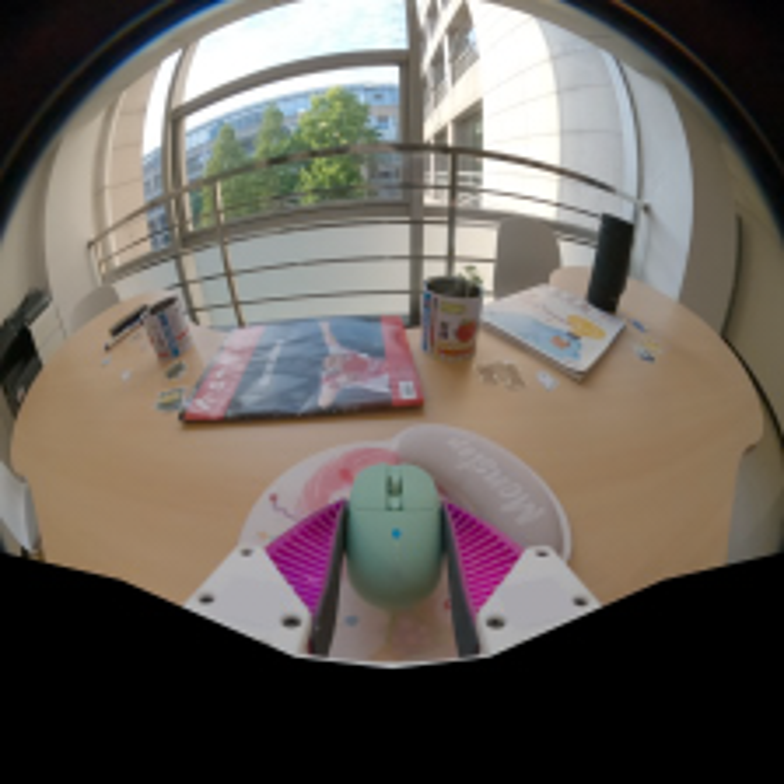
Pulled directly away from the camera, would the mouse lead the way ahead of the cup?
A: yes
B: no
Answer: B
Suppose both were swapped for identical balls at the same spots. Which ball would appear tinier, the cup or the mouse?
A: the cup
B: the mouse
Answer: A
